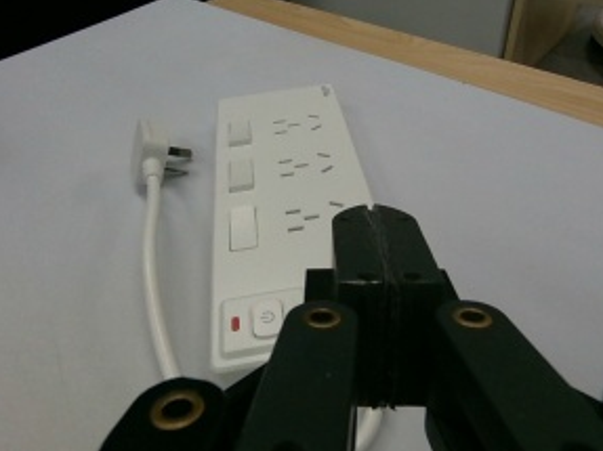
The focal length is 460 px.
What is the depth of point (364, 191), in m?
0.25
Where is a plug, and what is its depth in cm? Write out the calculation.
Position in the image: (160, 158)
Opposite edges: (133, 153), (190, 153)
Span in pixels = 190 - 133 = 57 px
Actual span ≈ 3.5 cm
Depth = focal length · actual span / span in pixels = 460 · 3.5 / 57 = 28.2 cm
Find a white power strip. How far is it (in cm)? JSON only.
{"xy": [290, 177], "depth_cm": 26.1}
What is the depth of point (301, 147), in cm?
28.1
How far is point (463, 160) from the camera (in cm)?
30.1
